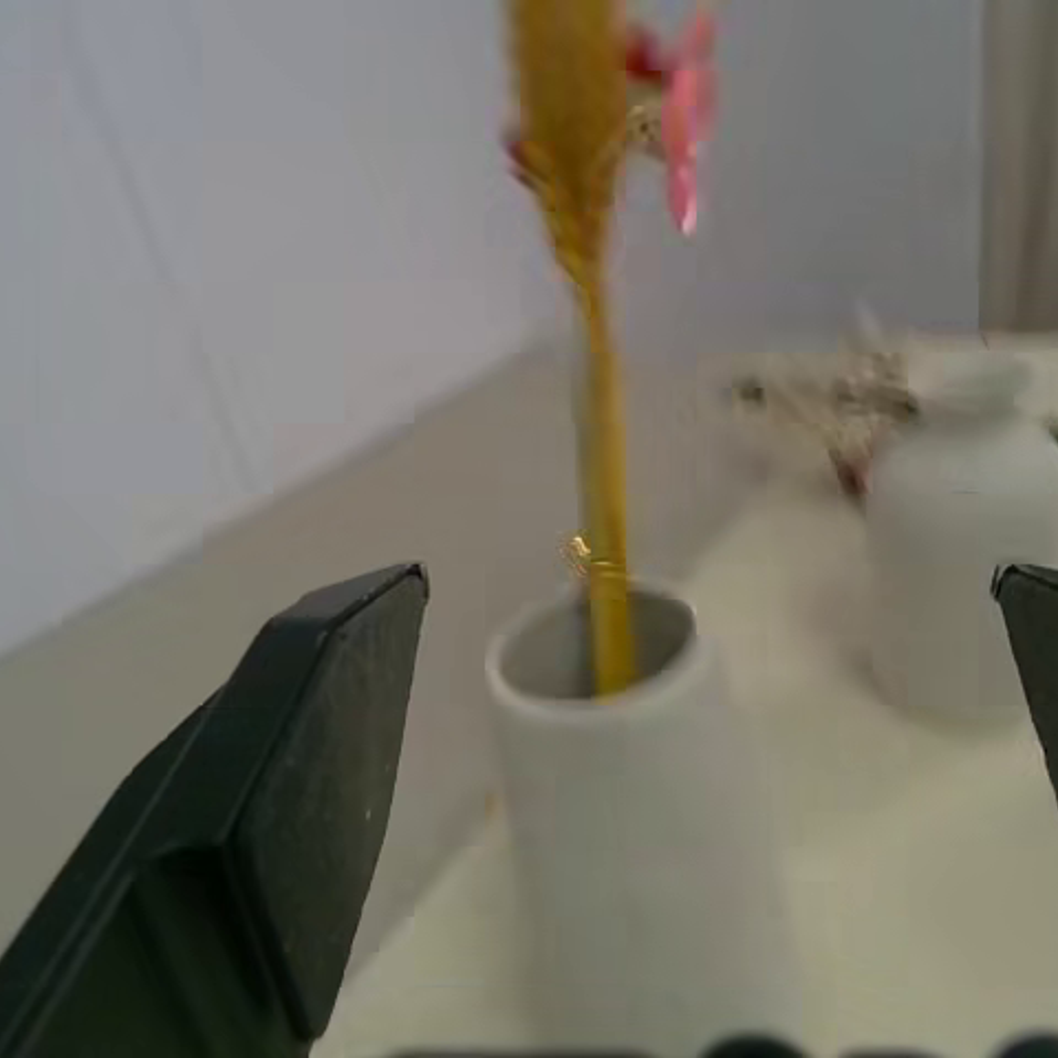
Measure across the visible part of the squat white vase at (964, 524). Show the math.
Actual span ≈ 14.4 cm
Opposite edges: (918, 709), (1006, 358)
Span in the image = √((1006 − 918)² + (709 − 358)²) = 362 px
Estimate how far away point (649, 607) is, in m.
0.228
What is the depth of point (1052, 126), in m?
1.174
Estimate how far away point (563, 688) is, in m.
0.232
